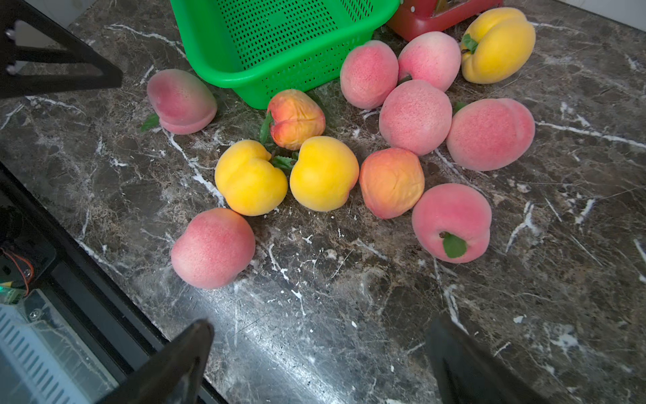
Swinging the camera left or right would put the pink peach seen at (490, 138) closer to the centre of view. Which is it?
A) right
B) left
A
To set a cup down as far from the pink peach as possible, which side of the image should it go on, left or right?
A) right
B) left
B
